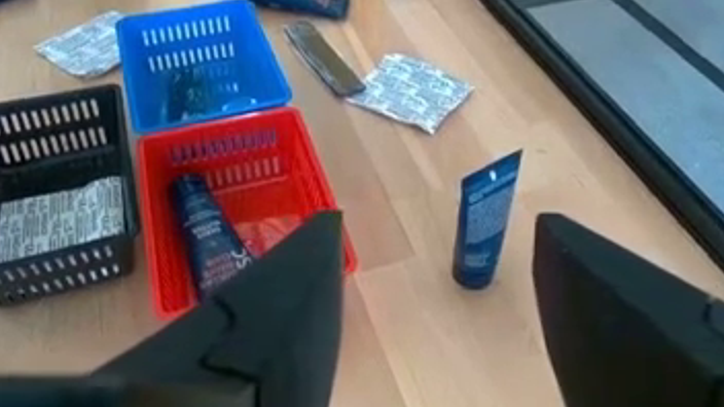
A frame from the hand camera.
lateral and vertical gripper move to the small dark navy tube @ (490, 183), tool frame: Right 0.050 meters, down 0.109 meters
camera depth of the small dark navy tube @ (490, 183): 0.382 meters
